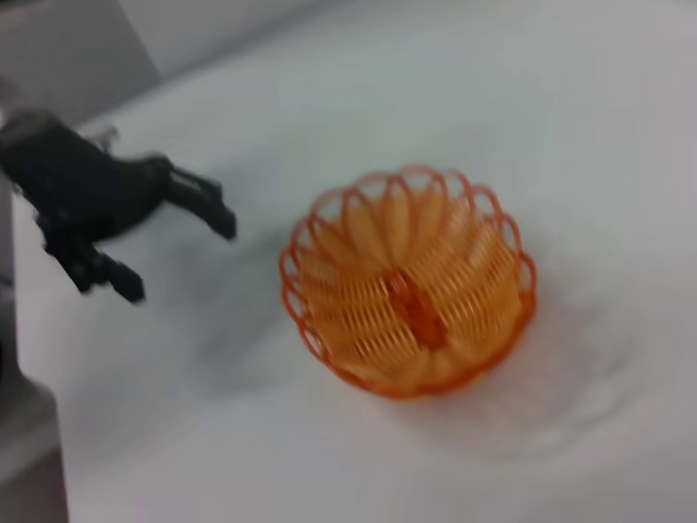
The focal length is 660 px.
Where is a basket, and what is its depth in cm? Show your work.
Location: (410, 278)
Endpoints: (300, 329), (518, 236)
Size in pixels = √((518 - 300)² + (329 - 236)²) = 237 px
Physical size ≈ 13.9 cm
Distance = focal length · physical size / size in pixels = 660 · 13.9 / 237 = 38.7 cm
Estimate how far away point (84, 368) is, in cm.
44.5
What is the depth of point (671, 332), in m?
0.314
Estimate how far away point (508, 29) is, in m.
0.618
